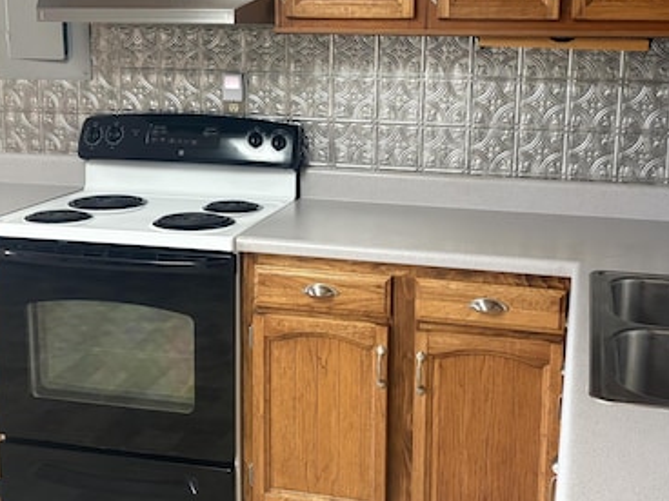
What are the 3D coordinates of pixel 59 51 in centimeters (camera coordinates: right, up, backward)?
(-93, 67, -305)

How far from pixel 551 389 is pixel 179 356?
100cm

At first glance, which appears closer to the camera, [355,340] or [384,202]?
[355,340]

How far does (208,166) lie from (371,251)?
2.77 ft

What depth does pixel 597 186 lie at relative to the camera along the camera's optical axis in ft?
8.85

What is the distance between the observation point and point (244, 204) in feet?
9.26

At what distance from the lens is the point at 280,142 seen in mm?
2863

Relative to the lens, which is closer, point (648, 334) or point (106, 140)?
point (648, 334)

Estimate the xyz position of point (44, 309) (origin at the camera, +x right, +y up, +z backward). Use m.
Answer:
(-0.82, -0.16, -2.60)

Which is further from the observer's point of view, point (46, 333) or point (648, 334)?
point (46, 333)

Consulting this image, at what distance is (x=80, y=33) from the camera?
3043 mm

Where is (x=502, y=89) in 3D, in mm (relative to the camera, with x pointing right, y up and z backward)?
(518, 495, -2751)

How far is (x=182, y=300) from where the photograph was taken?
2.45 m

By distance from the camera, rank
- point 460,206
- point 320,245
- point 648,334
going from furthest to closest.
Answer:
point 460,206 → point 320,245 → point 648,334

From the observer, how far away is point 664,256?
2.25m

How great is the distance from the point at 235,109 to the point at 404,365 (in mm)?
1087

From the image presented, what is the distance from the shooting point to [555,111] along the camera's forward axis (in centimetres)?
272

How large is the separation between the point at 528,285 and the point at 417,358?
1.15 ft

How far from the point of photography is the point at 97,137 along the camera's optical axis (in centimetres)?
301

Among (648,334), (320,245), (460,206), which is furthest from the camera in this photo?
(460,206)

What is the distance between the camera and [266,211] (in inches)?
107

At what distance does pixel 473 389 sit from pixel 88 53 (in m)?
1.72

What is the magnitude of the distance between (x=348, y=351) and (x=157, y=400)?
57 centimetres
